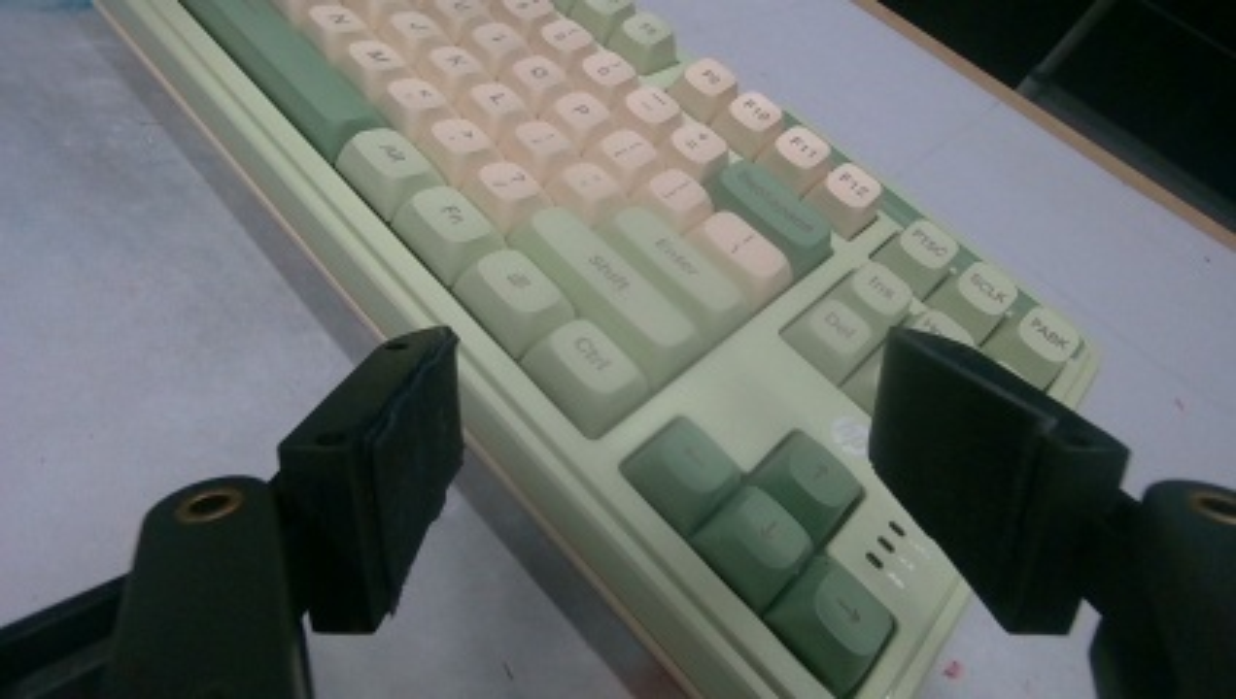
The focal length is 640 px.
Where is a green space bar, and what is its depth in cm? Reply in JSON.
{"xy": [325, 106], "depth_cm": 15.4}
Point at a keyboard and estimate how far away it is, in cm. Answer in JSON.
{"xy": [546, 187], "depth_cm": 16.3}
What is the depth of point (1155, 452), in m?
0.21
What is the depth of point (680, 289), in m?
0.15
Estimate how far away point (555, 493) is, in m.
0.12
